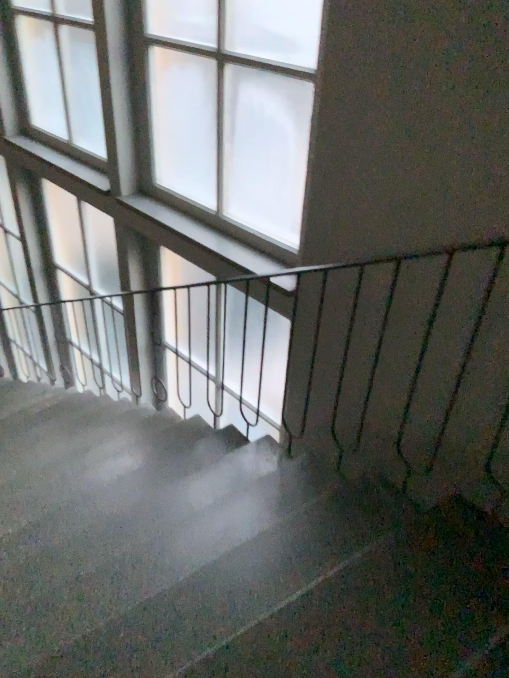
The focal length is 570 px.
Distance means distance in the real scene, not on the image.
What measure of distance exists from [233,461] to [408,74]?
1675 millimetres

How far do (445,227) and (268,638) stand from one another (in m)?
1.41

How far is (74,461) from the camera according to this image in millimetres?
3062

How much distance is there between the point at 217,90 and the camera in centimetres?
289

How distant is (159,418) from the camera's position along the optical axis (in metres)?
3.56

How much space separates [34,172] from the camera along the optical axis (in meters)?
4.38

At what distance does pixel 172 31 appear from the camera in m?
2.92

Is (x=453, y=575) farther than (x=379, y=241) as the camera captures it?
No

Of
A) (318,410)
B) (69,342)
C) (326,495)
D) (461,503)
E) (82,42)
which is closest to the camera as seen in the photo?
(461,503)

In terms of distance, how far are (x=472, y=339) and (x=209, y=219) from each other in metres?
1.97

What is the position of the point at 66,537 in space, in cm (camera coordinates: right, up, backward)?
(-72, -79, -217)

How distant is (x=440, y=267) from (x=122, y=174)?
2213 millimetres

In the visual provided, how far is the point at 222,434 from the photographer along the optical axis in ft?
9.43

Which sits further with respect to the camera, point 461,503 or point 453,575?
point 461,503

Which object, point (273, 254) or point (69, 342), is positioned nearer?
point (273, 254)

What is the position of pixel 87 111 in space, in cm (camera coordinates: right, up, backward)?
(-116, 155, -398)

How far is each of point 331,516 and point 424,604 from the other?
48cm

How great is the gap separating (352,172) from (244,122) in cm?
90

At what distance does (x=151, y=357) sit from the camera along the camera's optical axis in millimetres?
3566

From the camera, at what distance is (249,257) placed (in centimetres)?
302

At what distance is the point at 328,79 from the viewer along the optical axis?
2082mm

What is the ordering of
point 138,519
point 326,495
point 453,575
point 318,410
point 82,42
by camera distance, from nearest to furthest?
point 453,575, point 326,495, point 138,519, point 318,410, point 82,42

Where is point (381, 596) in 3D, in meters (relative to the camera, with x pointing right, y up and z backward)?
(0.33, -0.68, -1.46)
